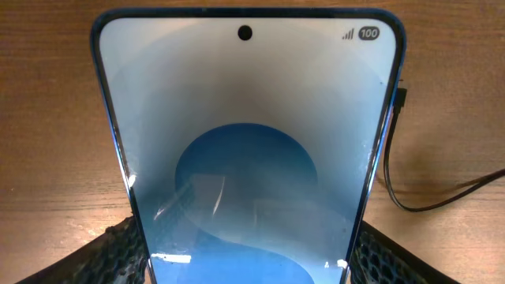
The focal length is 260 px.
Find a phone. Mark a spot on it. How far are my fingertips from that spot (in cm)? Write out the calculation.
Where the fingertips would meet: at (250, 233), depth ≈ 9.5 cm
Phone: at (248, 91), depth ≈ 6.6 cm
Ahead = object depth − fingertip depth = 6.6 − 9.5 = -2.9 cm
Right of the fingertips ≈ 0.0 cm
Down from the fingertips ≈ -4.7 cm
Straight-line distance = √(ahead² + right² + down²) = √((-2.9)² + 0.0² + (-4.7)²) = 5.5 cm
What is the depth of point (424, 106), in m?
0.26
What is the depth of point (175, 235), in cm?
8.6
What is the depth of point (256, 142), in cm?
7.2
